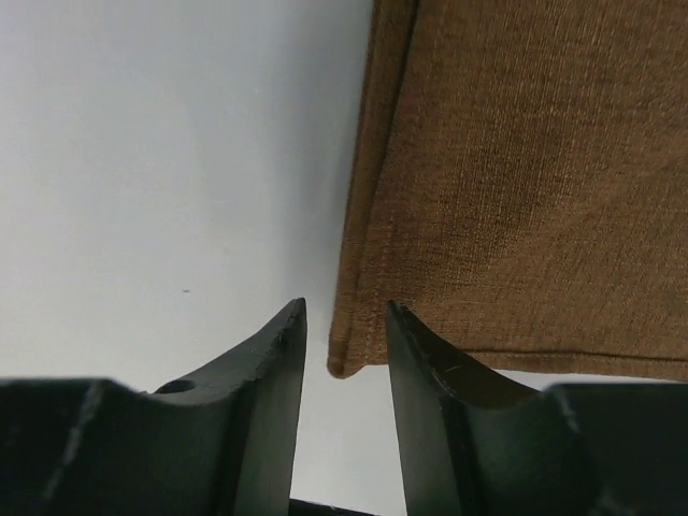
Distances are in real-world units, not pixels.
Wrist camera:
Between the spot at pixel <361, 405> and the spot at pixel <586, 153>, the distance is 155 mm.
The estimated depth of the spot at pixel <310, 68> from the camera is 141 mm.
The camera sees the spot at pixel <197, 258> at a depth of 177 mm.
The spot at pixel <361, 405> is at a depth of 220 mm.
